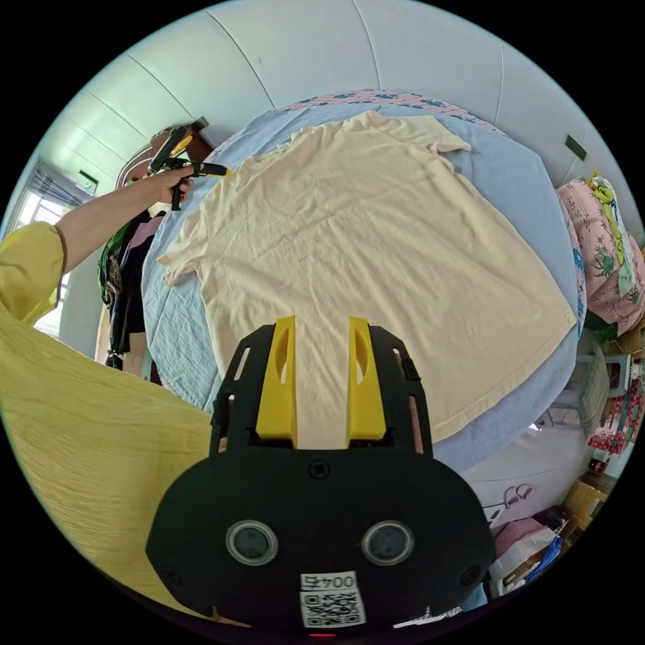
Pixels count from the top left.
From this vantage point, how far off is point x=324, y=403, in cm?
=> 27.6 cm
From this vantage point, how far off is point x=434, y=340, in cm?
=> 24.4 cm
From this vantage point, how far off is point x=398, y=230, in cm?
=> 27.9 cm
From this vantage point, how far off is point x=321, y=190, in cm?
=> 33.4 cm
